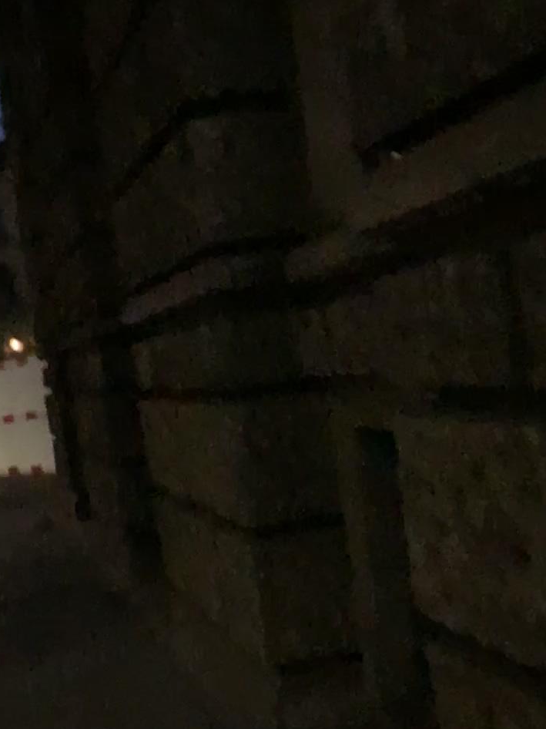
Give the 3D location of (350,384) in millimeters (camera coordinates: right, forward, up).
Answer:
(247, 3981, -66)

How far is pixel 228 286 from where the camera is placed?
14.9 feet

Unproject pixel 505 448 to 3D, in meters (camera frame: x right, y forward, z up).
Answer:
(0.42, 2.22, -0.15)

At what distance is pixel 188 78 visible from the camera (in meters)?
4.35

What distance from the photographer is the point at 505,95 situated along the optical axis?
1.99m

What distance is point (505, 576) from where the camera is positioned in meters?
2.28

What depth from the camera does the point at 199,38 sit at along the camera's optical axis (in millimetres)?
4343

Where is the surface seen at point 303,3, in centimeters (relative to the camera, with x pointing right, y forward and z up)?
(11, 443, 128)

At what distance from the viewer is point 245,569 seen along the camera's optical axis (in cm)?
446

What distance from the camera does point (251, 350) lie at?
4478 millimetres

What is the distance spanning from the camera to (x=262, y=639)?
173 inches

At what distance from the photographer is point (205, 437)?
4.84 meters
